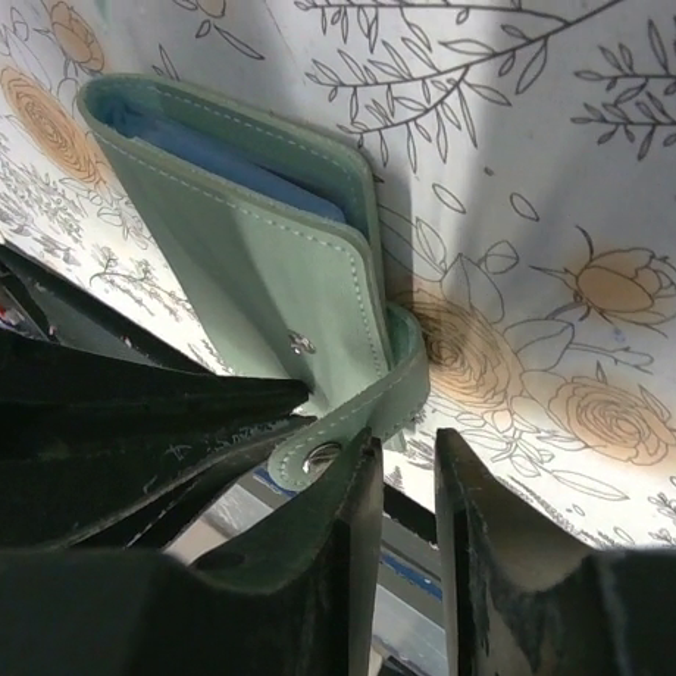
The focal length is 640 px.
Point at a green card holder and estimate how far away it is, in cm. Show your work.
Location: (278, 268)
Edge pixels: (197, 87), (380, 437)
Size in pixels = sqrt((380 - 197)**2 + (437 - 87)**2) = 395 px
Actual size ~ 8.8 cm
Distance = focal length * actual size / size in pixels = 640 * 8.8 / 395 = 14.3 cm
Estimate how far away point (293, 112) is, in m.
0.124
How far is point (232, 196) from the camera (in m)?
0.124
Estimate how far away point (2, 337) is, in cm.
12.9
